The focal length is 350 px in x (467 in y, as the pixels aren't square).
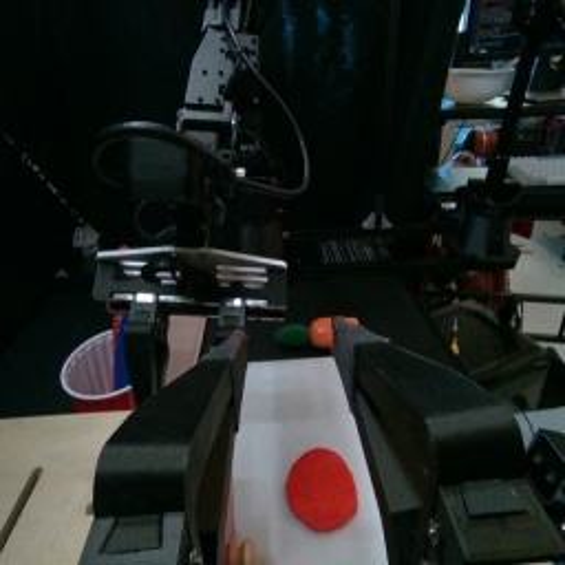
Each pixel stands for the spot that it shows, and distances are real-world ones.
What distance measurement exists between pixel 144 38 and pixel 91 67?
114 mm

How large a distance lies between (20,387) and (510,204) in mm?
845

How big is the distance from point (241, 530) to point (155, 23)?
0.674 metres

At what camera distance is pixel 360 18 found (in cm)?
69.5

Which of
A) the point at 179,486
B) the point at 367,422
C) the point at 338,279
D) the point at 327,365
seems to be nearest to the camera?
the point at 179,486

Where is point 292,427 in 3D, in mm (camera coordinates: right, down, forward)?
(9, 120, 395)

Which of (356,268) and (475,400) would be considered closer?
(475,400)

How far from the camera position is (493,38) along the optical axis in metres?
0.835

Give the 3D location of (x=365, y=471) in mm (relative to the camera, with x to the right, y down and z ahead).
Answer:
(82, 141, 351)

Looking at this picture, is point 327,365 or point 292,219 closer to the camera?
point 327,365

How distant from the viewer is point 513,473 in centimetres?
7.2

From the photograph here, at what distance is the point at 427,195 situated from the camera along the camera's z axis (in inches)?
33.58

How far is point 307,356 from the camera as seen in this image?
0.490 metres

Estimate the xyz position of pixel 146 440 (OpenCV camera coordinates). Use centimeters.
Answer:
(-3.0, 2.5, 7.5)

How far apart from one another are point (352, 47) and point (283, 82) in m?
0.152

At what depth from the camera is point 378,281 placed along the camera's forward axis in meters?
0.649

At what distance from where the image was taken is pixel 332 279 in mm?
656

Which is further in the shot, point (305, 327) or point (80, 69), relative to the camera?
point (80, 69)

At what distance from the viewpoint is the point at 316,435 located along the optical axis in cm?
38.7

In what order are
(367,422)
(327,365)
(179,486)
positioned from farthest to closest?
1. (327,365)
2. (367,422)
3. (179,486)

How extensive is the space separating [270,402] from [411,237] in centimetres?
51.1

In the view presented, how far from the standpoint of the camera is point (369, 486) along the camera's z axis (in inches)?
13.32

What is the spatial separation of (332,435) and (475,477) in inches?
12.94
